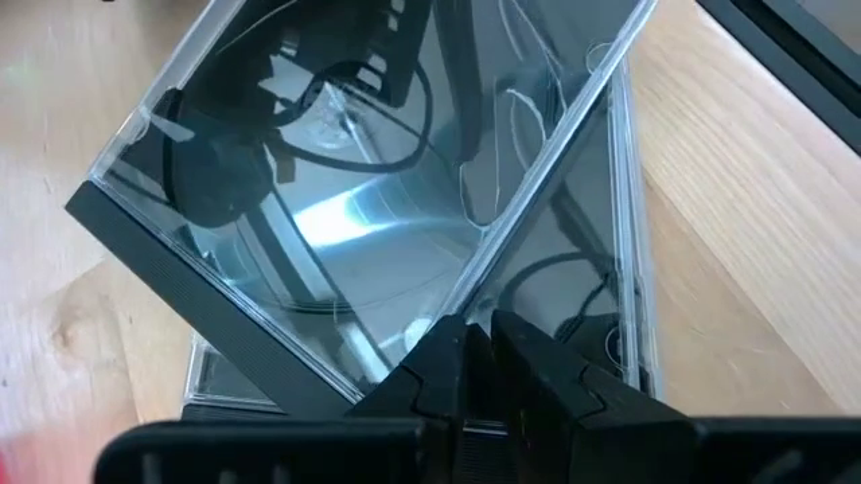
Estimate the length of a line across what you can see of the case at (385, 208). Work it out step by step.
True size ≈ 17.6 cm
Endpoints: (69, 208), (631, 208)
Size in the image = 631 - 69 = 562 px
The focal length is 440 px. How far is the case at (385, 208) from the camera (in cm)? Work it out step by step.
Depth = focal length × true size / size in the image = 440 × 17.6 / 562 = 13.8 cm
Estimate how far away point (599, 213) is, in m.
0.123
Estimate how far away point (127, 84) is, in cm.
18.8
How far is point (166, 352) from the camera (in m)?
0.148
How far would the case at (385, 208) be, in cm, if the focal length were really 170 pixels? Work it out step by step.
Depth = focal length × true size / size in the image = 170 × 17.6 / 562 = 5.3 cm
